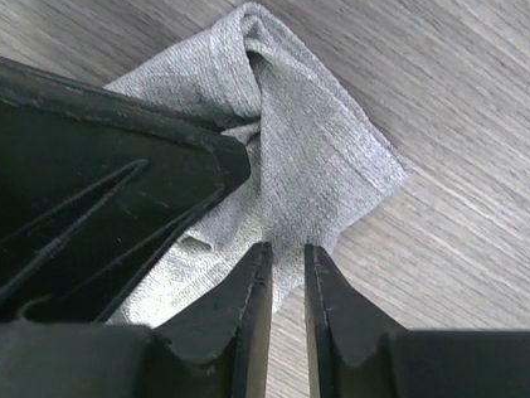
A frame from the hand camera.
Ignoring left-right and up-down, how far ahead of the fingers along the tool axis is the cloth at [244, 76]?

3.3cm

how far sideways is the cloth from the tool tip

Left by 1.2cm

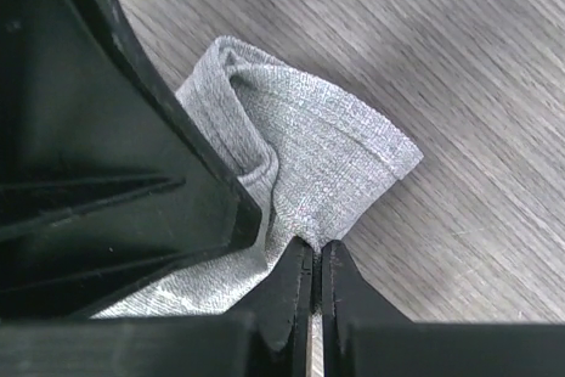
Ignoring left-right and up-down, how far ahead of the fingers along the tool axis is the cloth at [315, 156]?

1.1cm

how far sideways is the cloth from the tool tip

Left by 0.1cm

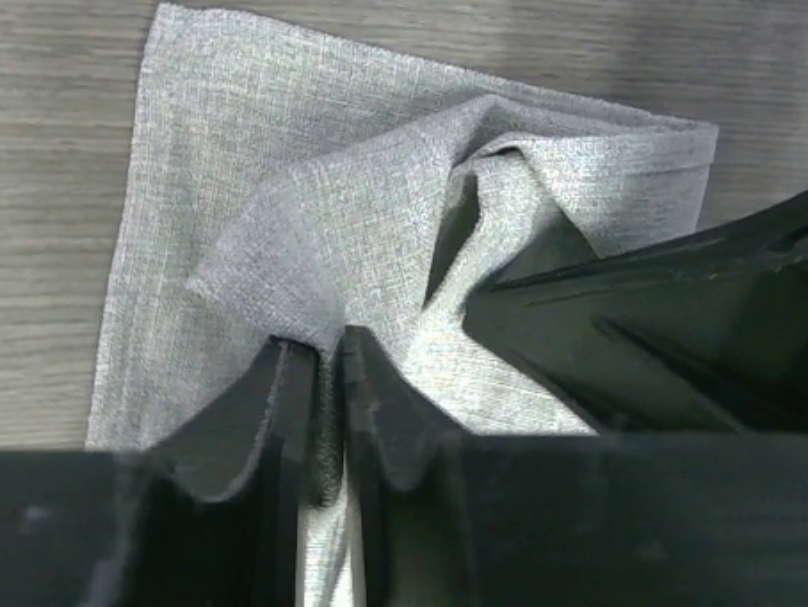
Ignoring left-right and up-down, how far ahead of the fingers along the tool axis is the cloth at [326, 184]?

3.0cm

